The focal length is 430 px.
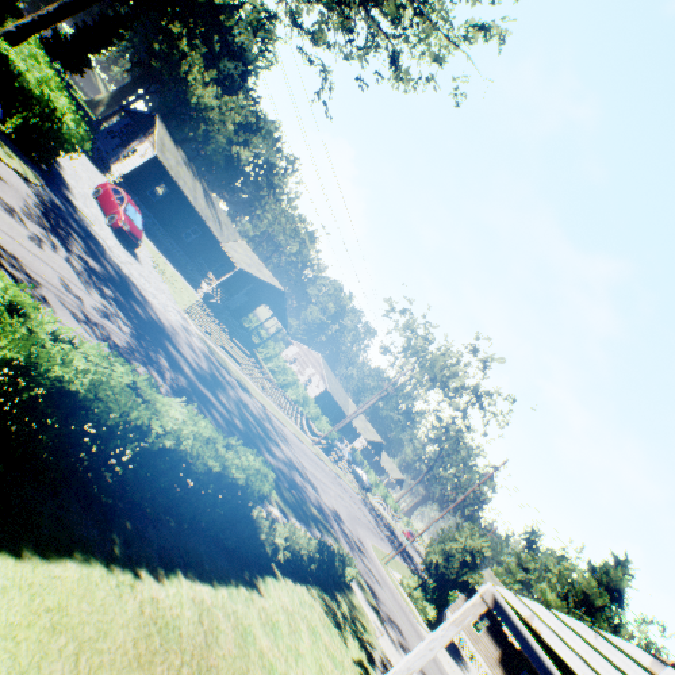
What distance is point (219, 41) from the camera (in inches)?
3029

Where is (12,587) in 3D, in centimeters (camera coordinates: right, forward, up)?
(-360, 499, -277)

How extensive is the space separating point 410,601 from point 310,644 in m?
23.1

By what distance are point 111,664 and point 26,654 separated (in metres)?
1.20

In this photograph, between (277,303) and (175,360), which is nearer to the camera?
(175,360)

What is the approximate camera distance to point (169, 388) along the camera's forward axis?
47.6 feet

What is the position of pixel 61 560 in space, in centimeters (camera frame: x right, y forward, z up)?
(-360, 585, -291)

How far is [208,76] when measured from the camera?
68333mm

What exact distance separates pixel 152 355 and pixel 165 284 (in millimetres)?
13498

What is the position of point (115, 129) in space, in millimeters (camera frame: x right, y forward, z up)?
(-20297, 39663, 19165)

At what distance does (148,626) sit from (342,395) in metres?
65.9

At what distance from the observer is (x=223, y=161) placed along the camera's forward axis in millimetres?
73855

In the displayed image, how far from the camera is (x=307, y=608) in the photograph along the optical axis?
12613 mm

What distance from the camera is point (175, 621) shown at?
7.08m

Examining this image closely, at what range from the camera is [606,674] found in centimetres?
459

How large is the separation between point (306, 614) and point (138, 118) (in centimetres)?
4259

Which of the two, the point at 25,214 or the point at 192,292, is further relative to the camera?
the point at 192,292

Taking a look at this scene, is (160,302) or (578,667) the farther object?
(160,302)

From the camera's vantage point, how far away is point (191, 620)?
24.5 feet

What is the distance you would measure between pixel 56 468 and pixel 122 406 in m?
1.16

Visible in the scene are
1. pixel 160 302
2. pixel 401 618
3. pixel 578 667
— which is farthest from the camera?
pixel 401 618

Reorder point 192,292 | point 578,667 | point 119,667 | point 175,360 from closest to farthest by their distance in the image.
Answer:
point 578,667
point 119,667
point 175,360
point 192,292

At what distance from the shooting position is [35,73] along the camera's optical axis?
21280mm
